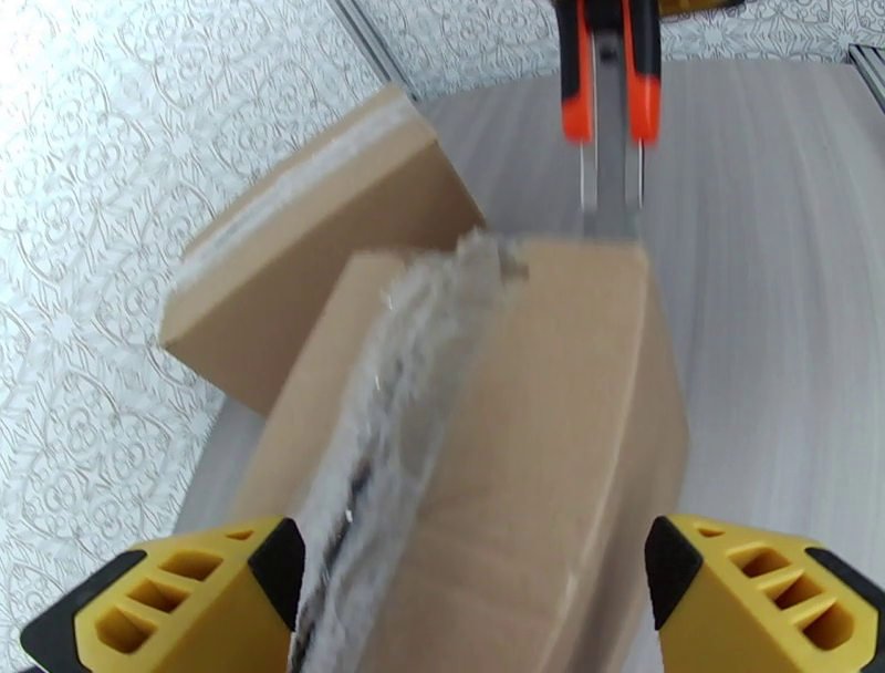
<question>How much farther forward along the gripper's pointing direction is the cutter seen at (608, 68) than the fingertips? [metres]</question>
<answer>0.080 m</answer>
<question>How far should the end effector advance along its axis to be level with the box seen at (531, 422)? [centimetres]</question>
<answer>3.7 cm</answer>
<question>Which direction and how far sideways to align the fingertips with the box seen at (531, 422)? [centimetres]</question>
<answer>right 1.4 cm</answer>
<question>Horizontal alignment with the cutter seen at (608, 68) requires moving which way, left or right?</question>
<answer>right</answer>
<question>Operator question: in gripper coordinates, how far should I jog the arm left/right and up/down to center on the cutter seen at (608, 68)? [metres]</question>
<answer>right 0.039 m, up 0.096 m</answer>
